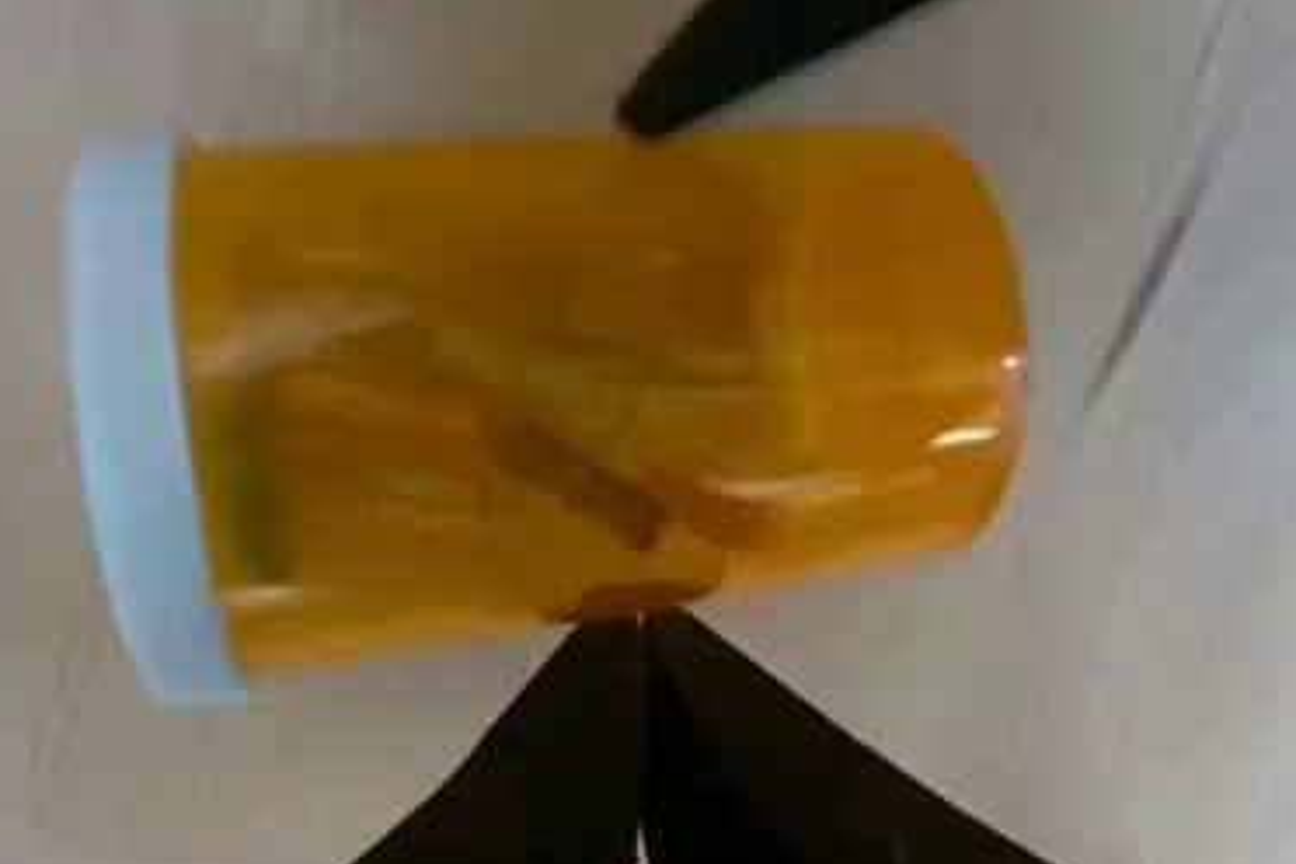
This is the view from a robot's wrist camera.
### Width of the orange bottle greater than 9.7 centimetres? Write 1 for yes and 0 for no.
0

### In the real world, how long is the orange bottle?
7.7 centimetres

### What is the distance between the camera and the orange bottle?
8.8 centimetres

